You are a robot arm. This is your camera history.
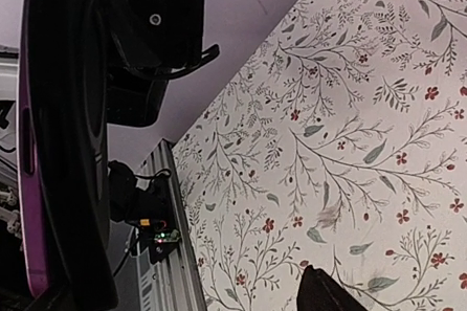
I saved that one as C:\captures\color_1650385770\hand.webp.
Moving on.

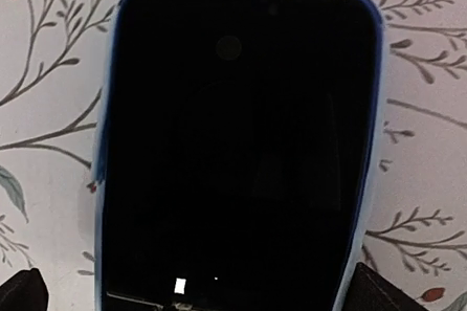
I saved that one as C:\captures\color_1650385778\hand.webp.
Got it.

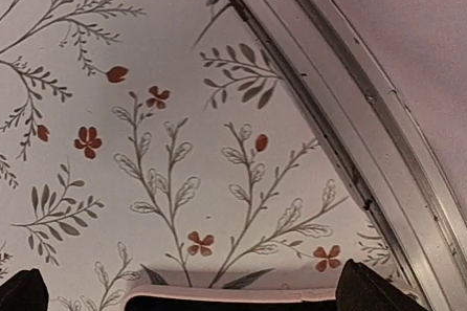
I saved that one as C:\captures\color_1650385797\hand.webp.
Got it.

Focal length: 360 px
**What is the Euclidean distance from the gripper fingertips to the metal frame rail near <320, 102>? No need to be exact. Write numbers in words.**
one hundred six millimetres

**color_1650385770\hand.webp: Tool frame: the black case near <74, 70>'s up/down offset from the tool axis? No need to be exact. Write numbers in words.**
up by sixty millimetres

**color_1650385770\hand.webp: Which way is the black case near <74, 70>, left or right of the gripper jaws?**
left

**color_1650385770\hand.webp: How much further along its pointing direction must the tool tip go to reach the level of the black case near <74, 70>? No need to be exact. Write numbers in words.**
seventeen millimetres

